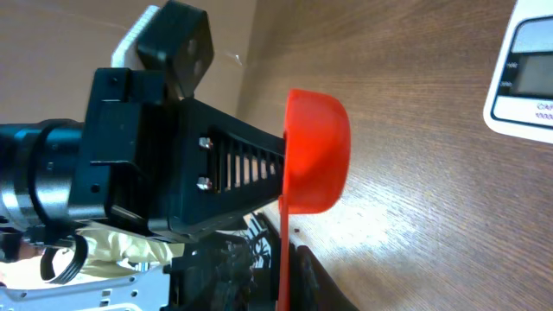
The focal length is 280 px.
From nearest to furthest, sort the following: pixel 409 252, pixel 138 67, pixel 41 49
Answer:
pixel 138 67
pixel 409 252
pixel 41 49

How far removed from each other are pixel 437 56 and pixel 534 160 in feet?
0.358

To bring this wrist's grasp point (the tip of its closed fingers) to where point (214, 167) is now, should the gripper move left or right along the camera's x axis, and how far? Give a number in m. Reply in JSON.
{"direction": "left", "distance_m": 0.029}

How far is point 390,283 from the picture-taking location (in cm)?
24.7

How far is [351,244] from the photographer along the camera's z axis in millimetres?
302

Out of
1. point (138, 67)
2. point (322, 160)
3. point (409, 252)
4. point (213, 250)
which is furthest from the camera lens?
point (213, 250)

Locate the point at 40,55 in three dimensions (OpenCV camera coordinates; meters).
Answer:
(-0.574, -0.244, 0.682)

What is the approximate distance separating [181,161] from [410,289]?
212 mm

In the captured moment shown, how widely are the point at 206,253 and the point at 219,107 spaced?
592 millimetres

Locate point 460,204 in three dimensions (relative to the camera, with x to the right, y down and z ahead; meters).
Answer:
(0.133, 0.035, 0.198)

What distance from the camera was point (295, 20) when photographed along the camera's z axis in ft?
1.701

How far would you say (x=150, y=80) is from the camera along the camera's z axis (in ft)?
0.391

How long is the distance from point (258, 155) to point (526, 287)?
0.169 metres

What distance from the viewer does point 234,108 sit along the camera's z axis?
2.859 ft

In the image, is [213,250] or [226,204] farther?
[213,250]

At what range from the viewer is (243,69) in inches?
33.25

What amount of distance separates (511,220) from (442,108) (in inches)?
3.65

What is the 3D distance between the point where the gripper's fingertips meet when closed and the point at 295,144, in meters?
0.045

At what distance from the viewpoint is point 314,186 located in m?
0.119

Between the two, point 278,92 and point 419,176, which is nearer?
point 419,176

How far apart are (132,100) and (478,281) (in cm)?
22.8

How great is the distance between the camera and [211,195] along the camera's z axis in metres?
0.129

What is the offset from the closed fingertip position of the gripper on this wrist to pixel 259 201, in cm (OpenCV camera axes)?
(-0.7, -1.2, 4.3)

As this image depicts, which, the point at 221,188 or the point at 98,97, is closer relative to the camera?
the point at 98,97

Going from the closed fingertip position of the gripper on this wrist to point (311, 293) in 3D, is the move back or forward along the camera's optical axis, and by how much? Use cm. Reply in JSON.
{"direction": "back", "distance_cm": 3.3}

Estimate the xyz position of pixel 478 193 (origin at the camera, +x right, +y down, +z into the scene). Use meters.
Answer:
(0.138, 0.026, 0.188)

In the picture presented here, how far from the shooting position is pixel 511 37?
0.160m
